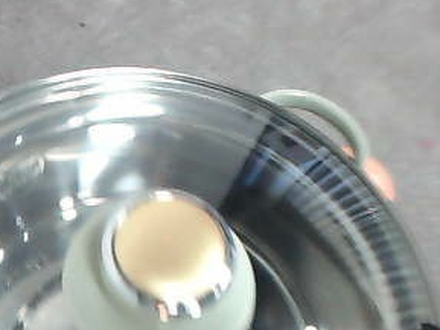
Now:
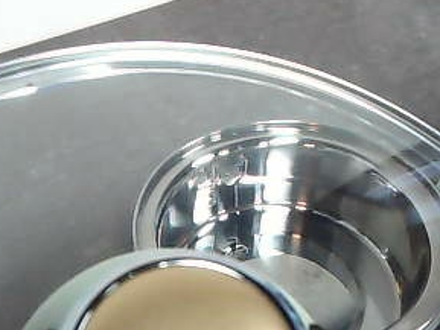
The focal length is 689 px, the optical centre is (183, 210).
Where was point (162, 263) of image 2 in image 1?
moved
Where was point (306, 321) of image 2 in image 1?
moved
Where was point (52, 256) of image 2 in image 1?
out of view
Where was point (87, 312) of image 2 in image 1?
moved
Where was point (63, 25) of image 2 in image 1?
out of view
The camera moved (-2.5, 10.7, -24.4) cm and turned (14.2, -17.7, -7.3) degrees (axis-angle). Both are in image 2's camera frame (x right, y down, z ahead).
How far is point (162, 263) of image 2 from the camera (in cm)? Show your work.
Same point in image 1: it moved, so can't triangulate
Depth ≈ 11.9 cm
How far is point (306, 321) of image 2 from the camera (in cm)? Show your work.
Same point in image 1: it moved, so can't triangulate
Depth ≈ 12.4 cm
